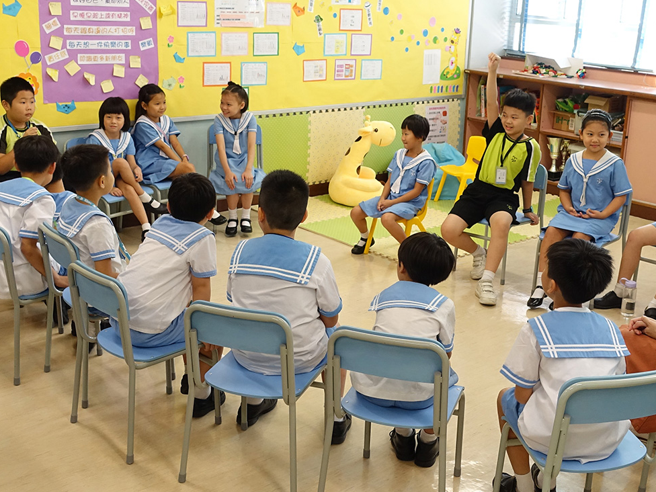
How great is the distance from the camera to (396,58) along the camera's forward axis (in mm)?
6150

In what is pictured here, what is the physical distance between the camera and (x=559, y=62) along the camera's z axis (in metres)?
6.28

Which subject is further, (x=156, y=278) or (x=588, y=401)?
(x=156, y=278)

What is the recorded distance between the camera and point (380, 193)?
5.73 metres

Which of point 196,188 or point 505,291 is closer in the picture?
point 196,188

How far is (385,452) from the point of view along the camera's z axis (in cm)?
262

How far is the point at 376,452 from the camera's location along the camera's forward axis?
2.62 metres

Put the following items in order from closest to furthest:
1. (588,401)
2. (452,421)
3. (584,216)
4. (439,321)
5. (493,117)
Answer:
1. (588,401)
2. (439,321)
3. (452,421)
4. (584,216)
5. (493,117)

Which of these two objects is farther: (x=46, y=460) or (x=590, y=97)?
(x=590, y=97)

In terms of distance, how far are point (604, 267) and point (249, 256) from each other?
1.06 metres

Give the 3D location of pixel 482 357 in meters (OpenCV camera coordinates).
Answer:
(0.69, 0.50, 3.36)

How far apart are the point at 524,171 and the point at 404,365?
2.45 meters

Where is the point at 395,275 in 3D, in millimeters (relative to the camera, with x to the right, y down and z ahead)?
(389, 172, 4368)

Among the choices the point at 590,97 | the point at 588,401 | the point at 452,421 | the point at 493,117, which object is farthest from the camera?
the point at 590,97

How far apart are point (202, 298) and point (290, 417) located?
2.03 feet

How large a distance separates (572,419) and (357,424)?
3.62 ft

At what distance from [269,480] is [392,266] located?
7.31ft

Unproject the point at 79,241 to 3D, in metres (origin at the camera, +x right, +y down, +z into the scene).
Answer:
(-0.94, -0.02, 2.94)

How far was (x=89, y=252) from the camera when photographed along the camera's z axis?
9.61 ft

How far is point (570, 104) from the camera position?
6.05 metres

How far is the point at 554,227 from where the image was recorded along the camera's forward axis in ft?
13.1

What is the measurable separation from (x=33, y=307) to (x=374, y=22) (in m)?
3.40

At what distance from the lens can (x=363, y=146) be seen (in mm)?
5759
